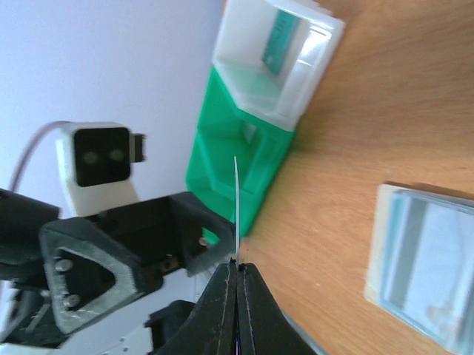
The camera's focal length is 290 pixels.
**Question:** vertical gripper-frame offset to the teal credit card?
**Answer:** 3.3 in up

**Question:** To get my fingers lined up with the teal credit card, which way and how far do I move sideways?
**Answer:** 2.5 in right

**Question:** Tell me whether the jaws would still fall short of the teal credit card once pushed 20 in along their axis. Reply YES or NO.
**Answer:** NO

